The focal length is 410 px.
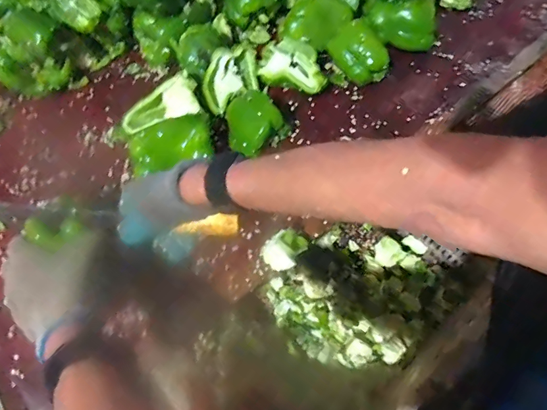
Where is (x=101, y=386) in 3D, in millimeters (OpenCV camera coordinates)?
(-128, 135, 308)

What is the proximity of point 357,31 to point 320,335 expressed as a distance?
50.6cm

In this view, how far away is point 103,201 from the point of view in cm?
54.6

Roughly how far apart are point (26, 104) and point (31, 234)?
1.005 ft

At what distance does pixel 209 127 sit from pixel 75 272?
0.815 feet

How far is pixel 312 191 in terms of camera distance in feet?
1.011

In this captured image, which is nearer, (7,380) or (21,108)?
(7,380)

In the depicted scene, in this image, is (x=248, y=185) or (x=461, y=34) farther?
(x=461, y=34)

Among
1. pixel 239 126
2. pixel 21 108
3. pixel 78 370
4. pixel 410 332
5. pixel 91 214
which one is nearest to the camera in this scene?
pixel 78 370

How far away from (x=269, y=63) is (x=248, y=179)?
12.07 inches

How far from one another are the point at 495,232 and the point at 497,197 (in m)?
0.024

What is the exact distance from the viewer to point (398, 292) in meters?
0.801

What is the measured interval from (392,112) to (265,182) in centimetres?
34.1

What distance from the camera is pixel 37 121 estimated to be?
0.610 meters

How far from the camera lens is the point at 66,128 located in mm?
603

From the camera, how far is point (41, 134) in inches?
23.63

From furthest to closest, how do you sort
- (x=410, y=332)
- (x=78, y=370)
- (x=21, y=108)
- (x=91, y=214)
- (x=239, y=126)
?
(x=410, y=332) → (x=21, y=108) → (x=239, y=126) → (x=91, y=214) → (x=78, y=370)

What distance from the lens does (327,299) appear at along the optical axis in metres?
0.774

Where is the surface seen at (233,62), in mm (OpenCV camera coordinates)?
(-55, -195, 558)

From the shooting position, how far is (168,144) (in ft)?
1.689

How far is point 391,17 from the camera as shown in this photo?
0.590m

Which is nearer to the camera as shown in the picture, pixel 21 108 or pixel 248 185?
pixel 248 185

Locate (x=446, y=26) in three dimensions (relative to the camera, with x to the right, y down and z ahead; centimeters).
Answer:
(28.3, -29.2, 66.7)
